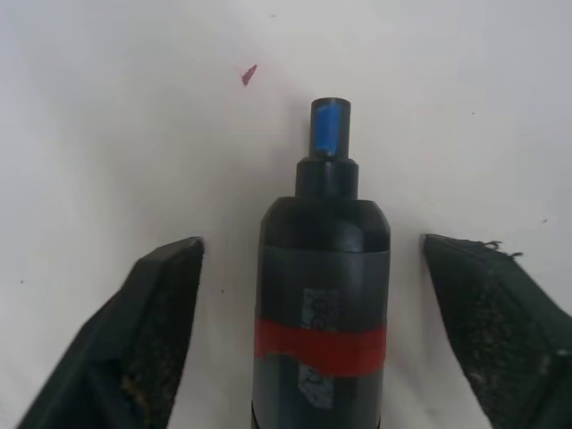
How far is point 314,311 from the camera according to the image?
0.08 m

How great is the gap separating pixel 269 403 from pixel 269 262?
3.3 cm

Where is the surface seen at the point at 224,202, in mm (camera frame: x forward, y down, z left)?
(108, -3, 19)

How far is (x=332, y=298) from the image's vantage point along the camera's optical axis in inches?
3.08

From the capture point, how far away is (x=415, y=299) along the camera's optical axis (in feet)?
0.33

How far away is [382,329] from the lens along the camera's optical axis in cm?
8.5

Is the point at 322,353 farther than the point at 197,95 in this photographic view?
No

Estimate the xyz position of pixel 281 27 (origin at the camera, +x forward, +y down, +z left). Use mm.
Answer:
(107, -55, 2)

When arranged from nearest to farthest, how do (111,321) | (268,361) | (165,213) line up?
(111,321) < (268,361) < (165,213)

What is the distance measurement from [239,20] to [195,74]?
0.82 inches

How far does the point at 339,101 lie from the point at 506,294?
0.176ft

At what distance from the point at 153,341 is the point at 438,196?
82 millimetres

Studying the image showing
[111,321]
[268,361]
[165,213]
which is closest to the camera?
[111,321]

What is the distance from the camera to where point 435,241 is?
95 mm

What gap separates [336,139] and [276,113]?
28 mm

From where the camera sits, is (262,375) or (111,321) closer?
(111,321)

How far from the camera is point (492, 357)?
0.07 metres

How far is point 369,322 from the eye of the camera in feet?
0.26

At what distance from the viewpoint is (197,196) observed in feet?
0.36

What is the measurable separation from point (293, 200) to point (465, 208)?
5.2 centimetres

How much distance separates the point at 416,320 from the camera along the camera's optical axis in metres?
0.10

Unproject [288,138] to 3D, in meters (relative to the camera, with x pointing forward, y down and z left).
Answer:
(0.107, -0.022, 0.000)
